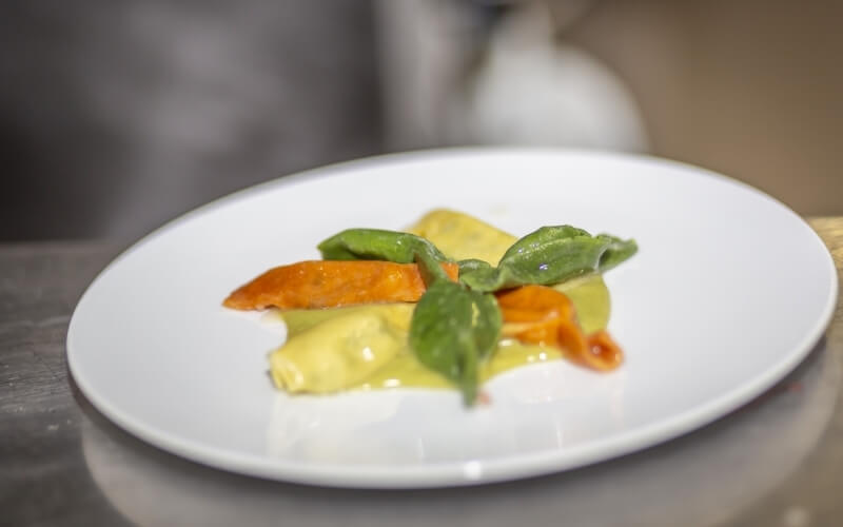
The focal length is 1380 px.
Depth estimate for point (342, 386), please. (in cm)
48 centimetres
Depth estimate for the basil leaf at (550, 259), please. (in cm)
55 centimetres
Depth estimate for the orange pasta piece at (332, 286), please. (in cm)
55 centimetres
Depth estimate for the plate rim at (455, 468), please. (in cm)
41 centimetres
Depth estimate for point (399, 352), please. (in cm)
50 centimetres
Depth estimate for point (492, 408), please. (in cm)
46 centimetres
